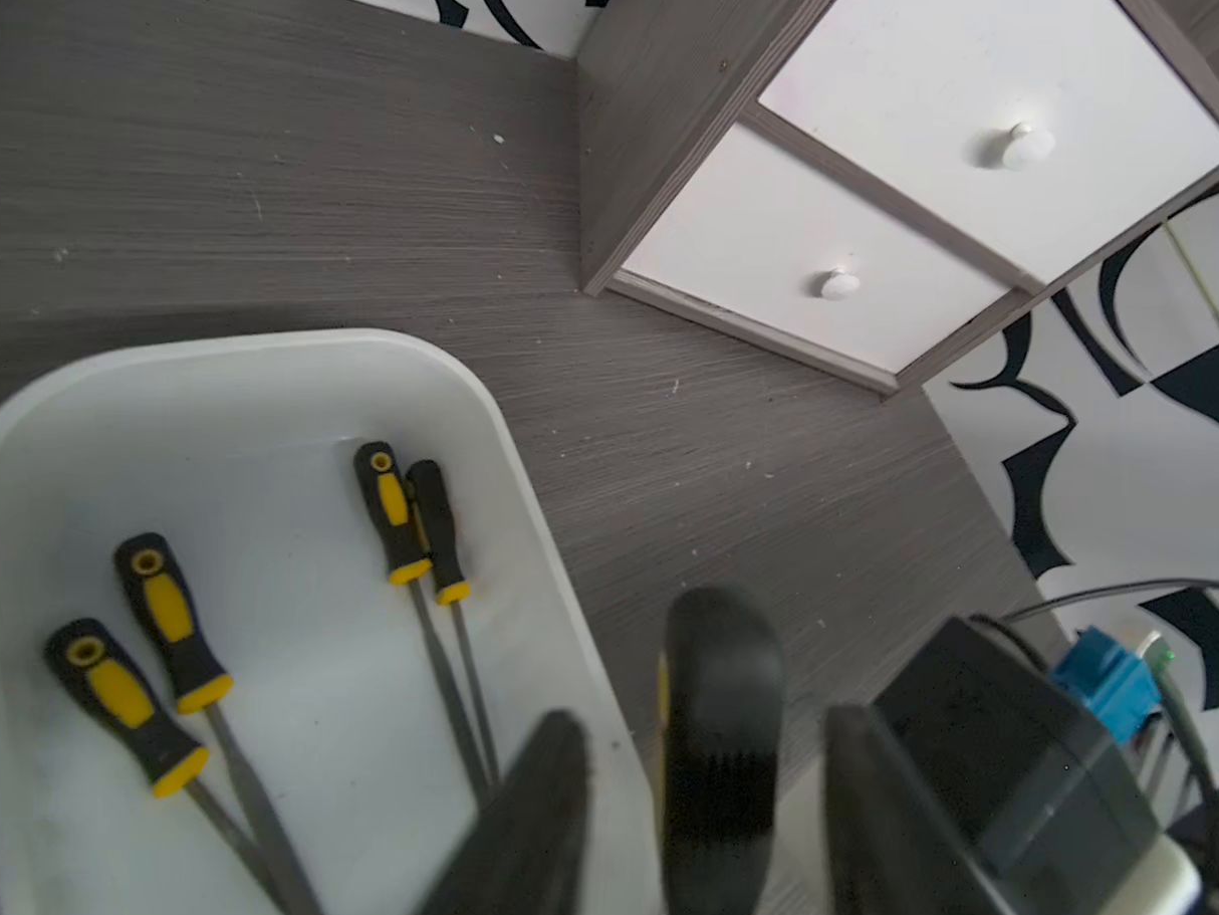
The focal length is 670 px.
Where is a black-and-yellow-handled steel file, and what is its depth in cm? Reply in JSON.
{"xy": [157, 586], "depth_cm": 23.2}
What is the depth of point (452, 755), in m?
0.273
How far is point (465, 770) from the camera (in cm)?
27.3
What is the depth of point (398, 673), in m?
0.275
